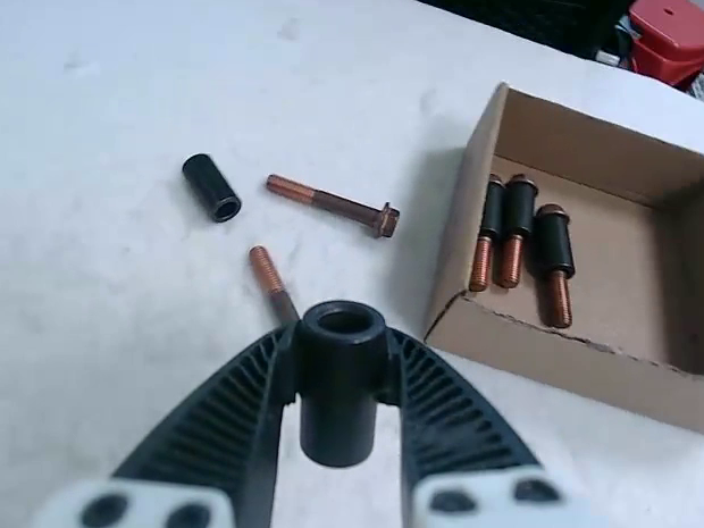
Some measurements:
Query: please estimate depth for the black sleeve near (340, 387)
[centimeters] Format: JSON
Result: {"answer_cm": 12.3}
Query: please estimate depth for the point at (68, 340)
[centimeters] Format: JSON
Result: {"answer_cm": 22.1}
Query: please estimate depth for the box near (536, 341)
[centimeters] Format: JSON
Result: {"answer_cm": 21.3}
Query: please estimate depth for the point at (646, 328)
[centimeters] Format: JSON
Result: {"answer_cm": 27.0}
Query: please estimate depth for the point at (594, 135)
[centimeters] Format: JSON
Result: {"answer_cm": 29.6}
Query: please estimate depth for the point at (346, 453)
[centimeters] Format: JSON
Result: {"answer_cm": 13.3}
